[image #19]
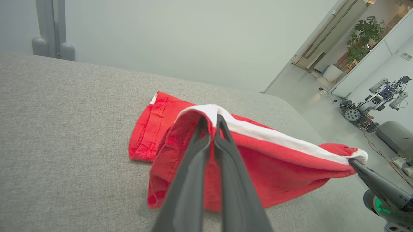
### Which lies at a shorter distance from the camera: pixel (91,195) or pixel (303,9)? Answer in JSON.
{"result": "pixel (91,195)"}

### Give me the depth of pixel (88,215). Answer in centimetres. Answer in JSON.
{"result_cm": 13.7}

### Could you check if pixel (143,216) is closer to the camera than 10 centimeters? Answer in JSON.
{"result": false}

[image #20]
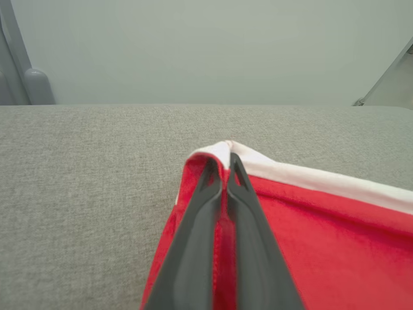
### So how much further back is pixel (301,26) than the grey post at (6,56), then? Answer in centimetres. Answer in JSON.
{"result_cm": 8.7}

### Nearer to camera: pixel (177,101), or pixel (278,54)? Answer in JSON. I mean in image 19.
{"result": "pixel (177,101)"}

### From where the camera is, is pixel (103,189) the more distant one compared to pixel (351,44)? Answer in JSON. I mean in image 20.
{"result": false}

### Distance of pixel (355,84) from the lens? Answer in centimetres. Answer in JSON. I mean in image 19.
{"result_cm": 276.9}

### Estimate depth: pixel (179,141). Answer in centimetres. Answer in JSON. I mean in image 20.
{"result_cm": 18.0}

